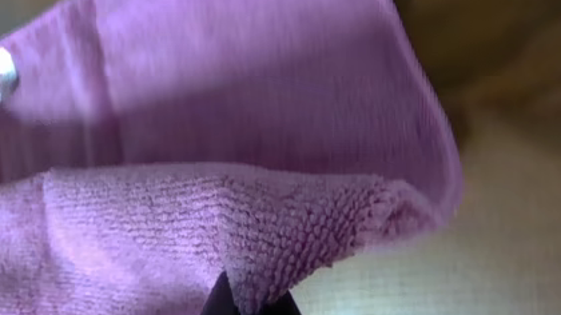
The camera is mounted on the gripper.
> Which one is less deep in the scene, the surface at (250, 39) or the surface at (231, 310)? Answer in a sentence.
Between the surface at (250, 39) and the surface at (231, 310), the lens is nearest to the surface at (231, 310).
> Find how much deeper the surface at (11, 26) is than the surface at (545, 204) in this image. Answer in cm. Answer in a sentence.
The depth gap between the surface at (545, 204) and the farther surface at (11, 26) is 12.5 cm.
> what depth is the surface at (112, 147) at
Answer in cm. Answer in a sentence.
Seen from the camera, the surface at (112, 147) lies at a depth of 22.5 cm.
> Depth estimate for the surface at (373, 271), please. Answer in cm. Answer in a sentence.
The surface at (373, 271) sits 16.8 cm from the camera.
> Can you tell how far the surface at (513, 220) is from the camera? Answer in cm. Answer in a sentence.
The surface at (513, 220) lies at roughly 14.6 cm from the camera.
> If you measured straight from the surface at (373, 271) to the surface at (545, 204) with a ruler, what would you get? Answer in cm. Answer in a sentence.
The actual distance between the surface at (373, 271) and the surface at (545, 204) is close to 6.1 cm.
